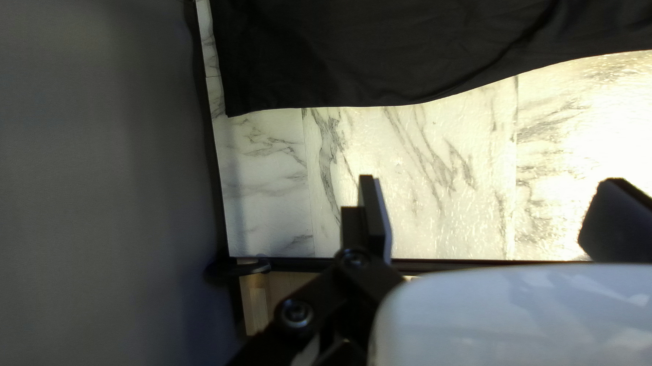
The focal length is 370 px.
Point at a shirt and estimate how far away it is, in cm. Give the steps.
Pixel: (407, 54)
Endpoints: (219, 58), (578, 58)
Apparent span = 578 − 219 = 359 px
Real span ≈ 50.5 cm
Depth = focal length × real span ÷ apparent span = 370 × 50.5 ÷ 359 = 52.0 cm
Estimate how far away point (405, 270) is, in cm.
57.0
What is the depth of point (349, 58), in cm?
53.6
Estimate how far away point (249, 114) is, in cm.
58.9
